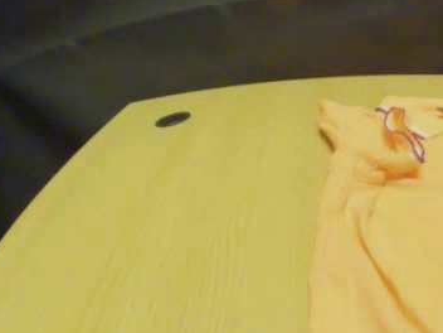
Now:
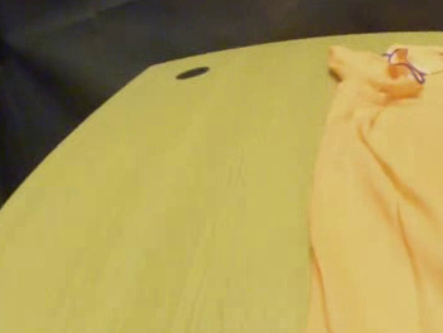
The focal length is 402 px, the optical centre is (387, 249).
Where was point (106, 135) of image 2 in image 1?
[81, 197]
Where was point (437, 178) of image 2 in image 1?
[441, 290]
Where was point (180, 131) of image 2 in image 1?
[159, 204]
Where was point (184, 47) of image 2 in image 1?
[166, 83]
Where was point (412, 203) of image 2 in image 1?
[415, 326]
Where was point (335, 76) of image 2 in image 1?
[327, 141]
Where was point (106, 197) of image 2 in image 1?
[84, 287]
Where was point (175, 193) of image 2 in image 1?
[158, 294]
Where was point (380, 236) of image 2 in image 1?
out of view
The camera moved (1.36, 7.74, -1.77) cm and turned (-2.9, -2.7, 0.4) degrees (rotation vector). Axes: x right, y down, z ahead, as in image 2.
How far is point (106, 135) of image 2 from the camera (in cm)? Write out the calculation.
Match in image 1: (81, 197)
Lens distortion: too large to triangulate
Estimated depth ≈ 39.4 cm
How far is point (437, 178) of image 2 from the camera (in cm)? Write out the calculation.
Match in image 1: (441, 290)
Lens distortion: too large to triangulate
Estimated depth ≈ 29.1 cm
